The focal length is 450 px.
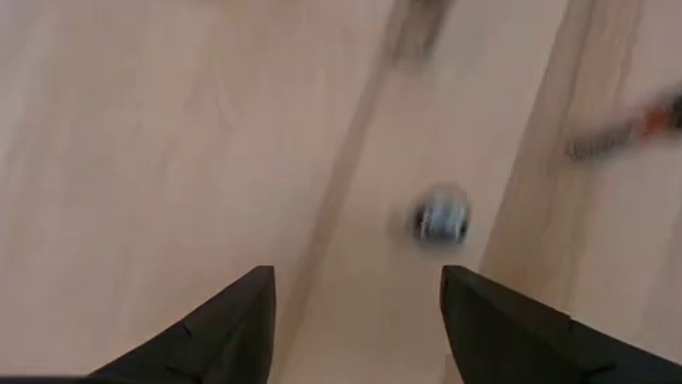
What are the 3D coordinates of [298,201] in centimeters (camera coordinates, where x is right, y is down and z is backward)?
(-1.2, 0.3, -12.6)

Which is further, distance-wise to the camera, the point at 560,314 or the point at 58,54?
the point at 58,54

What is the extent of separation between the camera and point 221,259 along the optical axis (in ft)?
0.41

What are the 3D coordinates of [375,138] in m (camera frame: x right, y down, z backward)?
(0.009, -0.015, -0.127)

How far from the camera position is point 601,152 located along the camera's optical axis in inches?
4.76

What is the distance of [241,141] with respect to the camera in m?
0.13

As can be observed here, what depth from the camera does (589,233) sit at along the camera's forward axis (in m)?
0.13

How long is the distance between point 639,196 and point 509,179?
36mm

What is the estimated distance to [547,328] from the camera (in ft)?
0.24

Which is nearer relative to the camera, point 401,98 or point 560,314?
point 560,314

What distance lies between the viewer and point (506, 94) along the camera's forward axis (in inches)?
5.08

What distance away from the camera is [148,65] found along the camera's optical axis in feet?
0.42

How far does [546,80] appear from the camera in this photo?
129mm

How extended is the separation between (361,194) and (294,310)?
3.7 cm

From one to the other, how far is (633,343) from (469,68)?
0.290 feet

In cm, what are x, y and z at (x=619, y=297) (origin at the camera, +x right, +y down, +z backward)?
(7.6, 2.9, -12.5)

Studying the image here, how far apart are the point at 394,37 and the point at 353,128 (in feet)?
0.09

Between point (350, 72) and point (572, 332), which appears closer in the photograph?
point (572, 332)

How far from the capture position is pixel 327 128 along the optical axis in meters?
0.13

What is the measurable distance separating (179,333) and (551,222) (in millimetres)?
103

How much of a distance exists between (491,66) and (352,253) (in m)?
0.07
